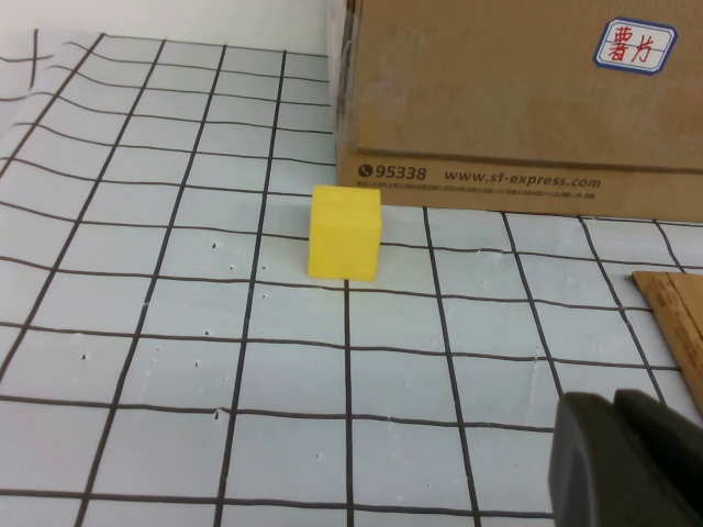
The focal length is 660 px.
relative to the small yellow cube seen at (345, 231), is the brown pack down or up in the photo down
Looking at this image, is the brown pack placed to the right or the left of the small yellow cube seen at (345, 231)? right
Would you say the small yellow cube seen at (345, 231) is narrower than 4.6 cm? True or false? true
